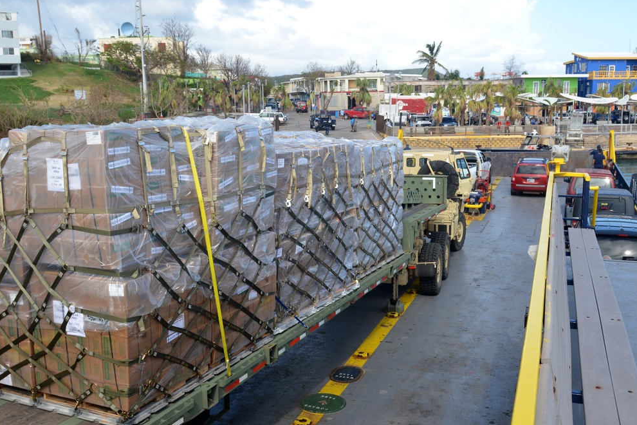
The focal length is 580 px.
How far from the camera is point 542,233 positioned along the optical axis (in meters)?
6.00

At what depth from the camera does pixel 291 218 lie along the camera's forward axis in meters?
6.48

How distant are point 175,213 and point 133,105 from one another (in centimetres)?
4731

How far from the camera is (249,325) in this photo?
5676 mm

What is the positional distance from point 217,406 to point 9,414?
9.50 feet

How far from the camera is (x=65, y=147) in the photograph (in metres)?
4.23

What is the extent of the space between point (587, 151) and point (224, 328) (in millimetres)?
28973

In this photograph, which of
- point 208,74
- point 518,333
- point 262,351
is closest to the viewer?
point 262,351

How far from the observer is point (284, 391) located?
7.37m

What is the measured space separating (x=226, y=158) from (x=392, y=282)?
536 cm

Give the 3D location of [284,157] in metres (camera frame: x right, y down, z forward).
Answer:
(-0.37, -0.60, 6.33)

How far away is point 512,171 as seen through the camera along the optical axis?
1209 inches

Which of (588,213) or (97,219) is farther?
(588,213)

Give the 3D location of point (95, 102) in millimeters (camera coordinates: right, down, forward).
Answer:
(-11218, -5551, 29375)

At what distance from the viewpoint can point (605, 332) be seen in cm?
519

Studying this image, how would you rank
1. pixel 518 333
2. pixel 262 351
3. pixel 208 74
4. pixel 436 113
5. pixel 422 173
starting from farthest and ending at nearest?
pixel 208 74
pixel 436 113
pixel 422 173
pixel 518 333
pixel 262 351

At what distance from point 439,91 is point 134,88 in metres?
32.7

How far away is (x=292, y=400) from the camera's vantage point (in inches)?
280

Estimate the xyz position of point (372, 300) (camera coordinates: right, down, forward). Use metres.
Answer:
(1.02, 1.64, 10.92)

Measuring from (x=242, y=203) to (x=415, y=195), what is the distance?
7.62m

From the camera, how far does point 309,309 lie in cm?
691

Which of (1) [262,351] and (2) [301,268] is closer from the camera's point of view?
(1) [262,351]

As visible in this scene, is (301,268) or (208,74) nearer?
(301,268)
